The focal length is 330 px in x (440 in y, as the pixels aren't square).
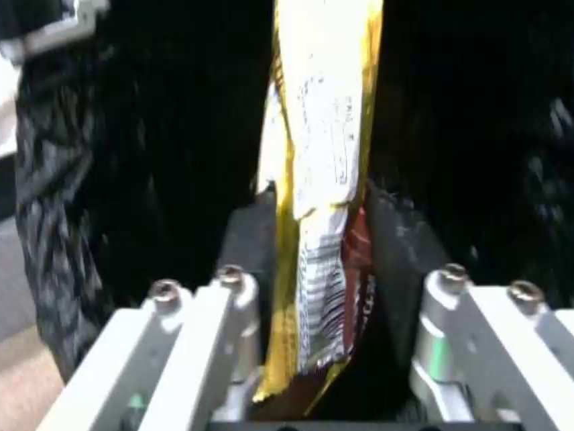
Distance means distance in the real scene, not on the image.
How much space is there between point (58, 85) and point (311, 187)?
0.453 feet

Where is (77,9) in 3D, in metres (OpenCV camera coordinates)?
(-0.103, -0.076, 0.160)

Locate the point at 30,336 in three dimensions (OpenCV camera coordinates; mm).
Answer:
(-479, 170, 617)

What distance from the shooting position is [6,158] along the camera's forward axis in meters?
0.481

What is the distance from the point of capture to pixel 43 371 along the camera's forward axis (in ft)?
1.866

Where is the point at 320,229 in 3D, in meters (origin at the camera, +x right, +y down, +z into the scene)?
(0.011, 0.004, 0.110)

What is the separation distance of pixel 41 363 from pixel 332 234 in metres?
0.674

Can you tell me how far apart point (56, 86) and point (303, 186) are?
0.135 m

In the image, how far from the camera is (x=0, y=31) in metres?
0.141

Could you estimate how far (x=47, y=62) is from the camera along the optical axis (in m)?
0.158

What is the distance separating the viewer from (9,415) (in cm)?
53.0

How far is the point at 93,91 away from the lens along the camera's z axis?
17.5 cm

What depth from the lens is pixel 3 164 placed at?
0.482m

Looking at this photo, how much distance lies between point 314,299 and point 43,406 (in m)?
0.608

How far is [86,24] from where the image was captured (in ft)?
0.539

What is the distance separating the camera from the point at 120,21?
18.1 centimetres
